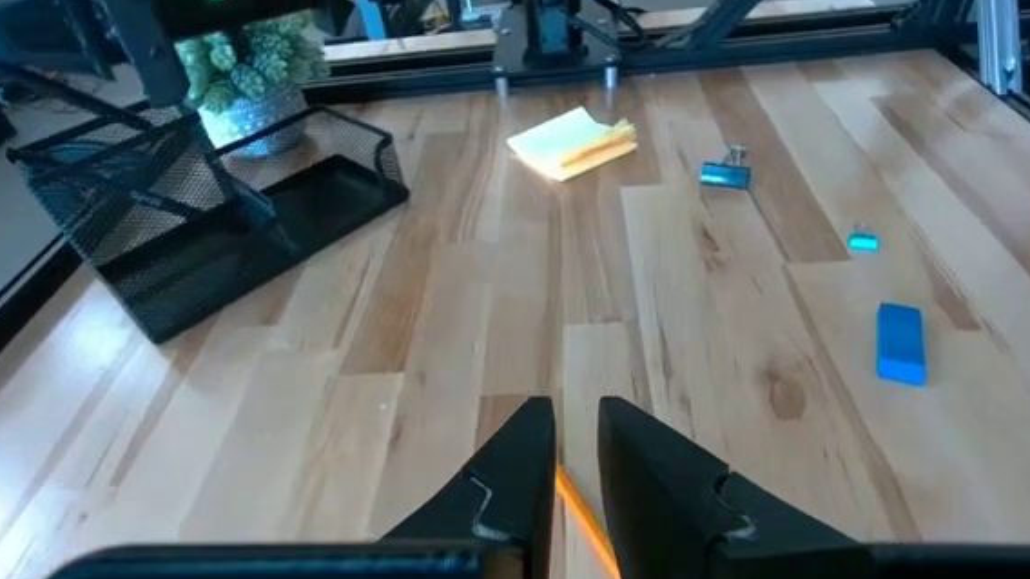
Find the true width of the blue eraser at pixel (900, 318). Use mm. 22 mm
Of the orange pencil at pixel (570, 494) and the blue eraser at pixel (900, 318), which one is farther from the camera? The blue eraser
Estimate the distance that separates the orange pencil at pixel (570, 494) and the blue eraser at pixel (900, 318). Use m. 0.201 m
